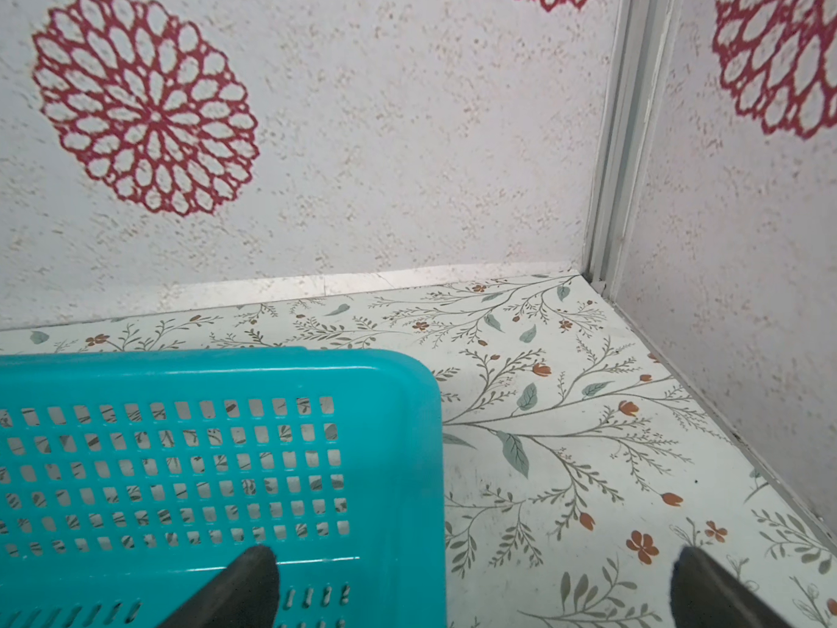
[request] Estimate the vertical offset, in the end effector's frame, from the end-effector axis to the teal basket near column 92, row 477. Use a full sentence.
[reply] For the arm to point straight at the teal basket near column 92, row 477, its up/down shift in the gripper frame is 4.5cm down.
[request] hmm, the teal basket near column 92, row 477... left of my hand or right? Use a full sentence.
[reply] To grasp the teal basket, the jaws have to slide left.
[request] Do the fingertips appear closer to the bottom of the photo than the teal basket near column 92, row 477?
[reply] Yes.
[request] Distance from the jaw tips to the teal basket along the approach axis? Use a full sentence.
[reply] The forward offset of the teal basket from the gripper's fingertips along the gripper's pointing direction is 7.4cm.
